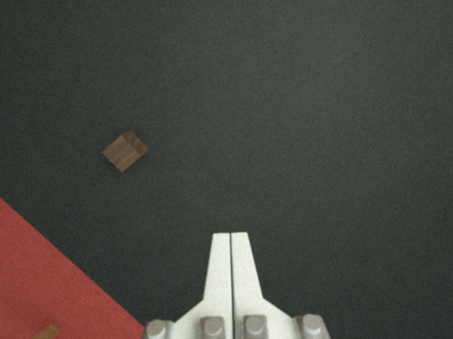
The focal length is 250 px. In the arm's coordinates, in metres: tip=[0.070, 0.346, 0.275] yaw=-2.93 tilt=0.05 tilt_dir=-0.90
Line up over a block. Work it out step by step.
Block: pixel (124, 150)
Spot straight below the gripper: (230, 138)
Gap right in the image ≈ -0.124 m
Gap up in the image ≈ -0.002 m
Image right, in the arm's axes = (cos(yaw), sin(yaw)) = (cos(-2.93), sin(-2.93)) = (-0.978, -0.210)
Image up, in the arm's axes = (-sin(yaw), cos(yaw)) = (0.210, -0.978)
Move = gap right × image right + gap up × image up = -0.124 × (-0.978, -0.210) + (-0.002) × (0.210, -0.978) = (0.121, 0.028) m
Target = tip + move = (0.070, 0.346) + (0.121, 0.028) = (0.191, 0.374) m
Distance to move = √(0.121² + 0.028²) = 0.124 m
Lined up before moving (within 0.02 m)? 0.124 ≥ 0.02, so no
